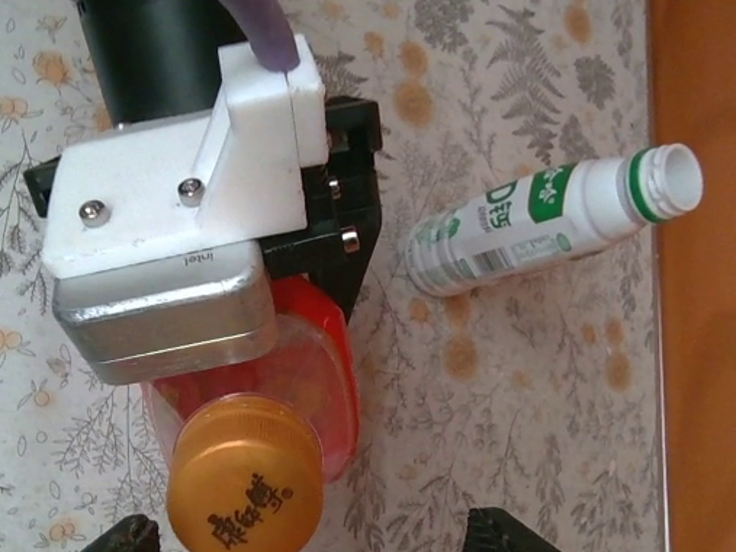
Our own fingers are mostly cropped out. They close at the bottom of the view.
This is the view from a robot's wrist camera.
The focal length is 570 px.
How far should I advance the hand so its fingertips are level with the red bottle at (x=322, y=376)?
Approximately 5.3 cm.
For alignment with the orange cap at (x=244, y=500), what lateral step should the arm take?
1.2 cm to the left.
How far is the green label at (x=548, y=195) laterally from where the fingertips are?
14.1 cm to the right.
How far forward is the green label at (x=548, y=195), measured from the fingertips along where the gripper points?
Approximately 26.2 cm.
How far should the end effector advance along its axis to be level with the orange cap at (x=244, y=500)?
Approximately 0.9 cm.
